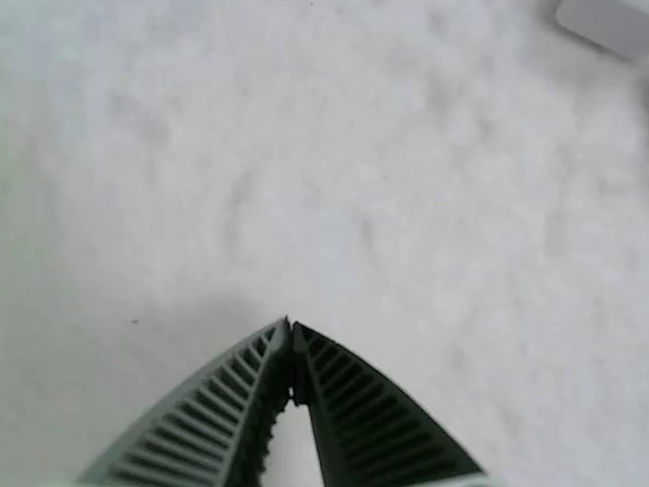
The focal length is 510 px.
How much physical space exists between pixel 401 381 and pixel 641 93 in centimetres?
9.0

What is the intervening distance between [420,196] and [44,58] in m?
0.10

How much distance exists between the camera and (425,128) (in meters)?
0.13

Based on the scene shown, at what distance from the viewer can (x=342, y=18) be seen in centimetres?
12.9

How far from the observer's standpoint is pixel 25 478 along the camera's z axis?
11.9 cm

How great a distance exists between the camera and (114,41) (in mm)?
129

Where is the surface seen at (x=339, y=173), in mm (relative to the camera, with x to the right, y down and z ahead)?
(4, -17, 125)

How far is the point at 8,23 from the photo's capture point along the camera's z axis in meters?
0.13

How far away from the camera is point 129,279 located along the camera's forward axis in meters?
0.12

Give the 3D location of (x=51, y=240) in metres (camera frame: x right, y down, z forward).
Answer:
(-0.067, -0.001, 0.124)

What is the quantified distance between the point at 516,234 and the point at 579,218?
15 mm

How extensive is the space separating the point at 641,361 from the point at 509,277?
0.04m

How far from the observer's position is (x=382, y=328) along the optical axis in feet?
0.40

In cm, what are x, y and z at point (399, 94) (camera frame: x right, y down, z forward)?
(1.8, -3.7, 12.7)

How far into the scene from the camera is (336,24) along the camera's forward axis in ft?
0.42

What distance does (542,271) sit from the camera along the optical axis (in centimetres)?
12.4

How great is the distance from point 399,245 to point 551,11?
0.226ft

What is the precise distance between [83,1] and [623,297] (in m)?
0.15
